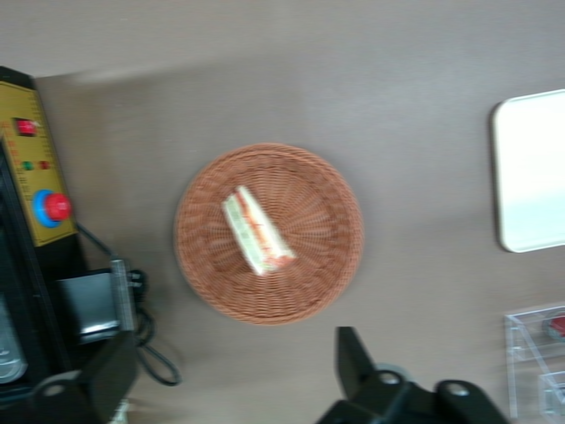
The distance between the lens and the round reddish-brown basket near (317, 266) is 589 mm.
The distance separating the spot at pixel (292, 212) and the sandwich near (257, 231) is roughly 101 mm.
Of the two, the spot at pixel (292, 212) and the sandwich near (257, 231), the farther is the spot at pixel (292, 212).
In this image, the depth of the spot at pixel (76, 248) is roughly 574 mm.
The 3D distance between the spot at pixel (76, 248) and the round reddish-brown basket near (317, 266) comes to 410 mm.
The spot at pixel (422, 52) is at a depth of 549 mm.
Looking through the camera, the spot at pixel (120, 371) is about 127 mm away.
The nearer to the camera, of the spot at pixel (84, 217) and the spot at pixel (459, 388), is the spot at pixel (459, 388).
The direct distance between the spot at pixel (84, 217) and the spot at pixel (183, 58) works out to 314 mm.
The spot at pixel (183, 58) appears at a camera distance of 543 mm.
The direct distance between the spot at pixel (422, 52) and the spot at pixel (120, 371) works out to 602 mm.
